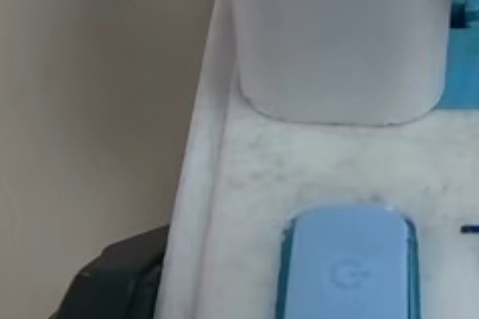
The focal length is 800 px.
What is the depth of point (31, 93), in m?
0.14
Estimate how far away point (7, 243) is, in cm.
11.5
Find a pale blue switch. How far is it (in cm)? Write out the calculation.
Position in the image: (344, 311)
Edges: (283, 299), (411, 299)
Span in the image = 411 - 283 = 128 px
Actual span ≈ 1.1 cm
Distance from the camera = focal length × actual span / span in the image = 800 × 1.1 / 128 = 6.9 cm
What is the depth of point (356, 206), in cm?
7.7
